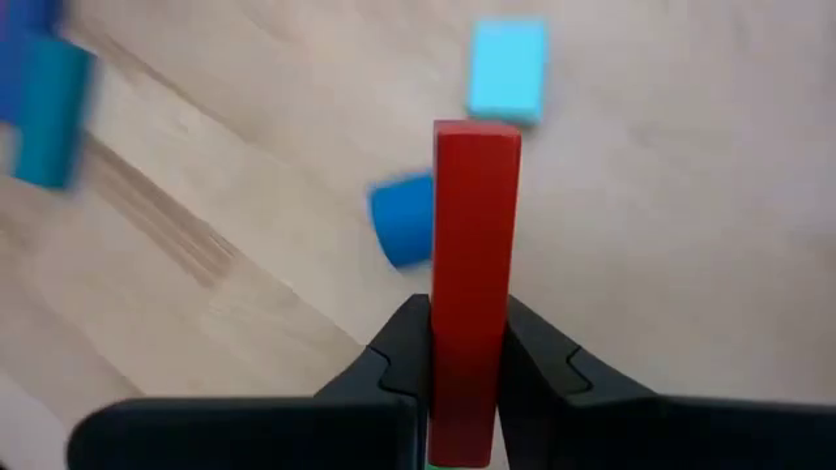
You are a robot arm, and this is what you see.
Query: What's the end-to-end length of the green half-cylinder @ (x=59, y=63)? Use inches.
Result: 2.9 inches
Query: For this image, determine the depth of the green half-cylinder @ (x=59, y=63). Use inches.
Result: 8.2 inches
